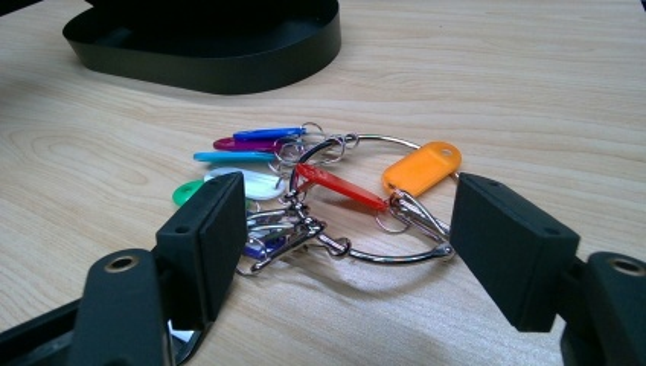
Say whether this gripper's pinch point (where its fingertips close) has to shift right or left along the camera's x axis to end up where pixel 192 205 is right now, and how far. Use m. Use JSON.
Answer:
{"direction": "left", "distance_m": 0.040}

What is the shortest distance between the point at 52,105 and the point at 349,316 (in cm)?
30.5

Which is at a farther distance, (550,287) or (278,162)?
(278,162)

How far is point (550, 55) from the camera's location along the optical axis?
24.7 centimetres

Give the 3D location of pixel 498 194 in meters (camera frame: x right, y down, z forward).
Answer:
(0.044, 0.003, 0.082)

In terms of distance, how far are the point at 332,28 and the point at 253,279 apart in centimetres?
20.6

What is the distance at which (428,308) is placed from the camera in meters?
0.127

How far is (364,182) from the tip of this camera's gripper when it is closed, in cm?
6.7

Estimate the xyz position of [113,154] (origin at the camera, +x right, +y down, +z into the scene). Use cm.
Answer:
(-14.0, -1.9, 22.1)

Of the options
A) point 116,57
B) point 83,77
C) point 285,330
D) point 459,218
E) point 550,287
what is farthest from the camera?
point 83,77

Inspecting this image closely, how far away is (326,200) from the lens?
0.171 metres

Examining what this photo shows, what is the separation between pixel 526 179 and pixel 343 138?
9.6 cm

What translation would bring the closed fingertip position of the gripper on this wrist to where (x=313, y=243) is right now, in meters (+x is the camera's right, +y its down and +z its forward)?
(-0.013, 0.019, 0.026)

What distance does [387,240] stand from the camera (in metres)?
0.151

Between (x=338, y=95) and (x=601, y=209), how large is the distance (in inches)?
6.50

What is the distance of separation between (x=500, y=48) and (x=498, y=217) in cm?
24.1

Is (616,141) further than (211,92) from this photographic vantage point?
No

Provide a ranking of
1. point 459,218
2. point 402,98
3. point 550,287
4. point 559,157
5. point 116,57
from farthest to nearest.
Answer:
point 116,57 > point 402,98 > point 559,157 > point 459,218 > point 550,287

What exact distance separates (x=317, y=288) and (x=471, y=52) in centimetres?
22.8

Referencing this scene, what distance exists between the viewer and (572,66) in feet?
0.770

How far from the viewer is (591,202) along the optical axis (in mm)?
154

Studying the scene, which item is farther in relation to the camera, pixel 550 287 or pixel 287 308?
pixel 287 308

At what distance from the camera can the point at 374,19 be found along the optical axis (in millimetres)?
331

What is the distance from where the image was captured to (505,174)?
0.171 m

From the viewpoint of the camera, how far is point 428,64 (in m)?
0.256

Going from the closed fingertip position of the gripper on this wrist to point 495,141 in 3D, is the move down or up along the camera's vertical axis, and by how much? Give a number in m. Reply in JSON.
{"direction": "up", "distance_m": 0.030}

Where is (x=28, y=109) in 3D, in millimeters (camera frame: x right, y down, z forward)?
(-251, -63, 280)
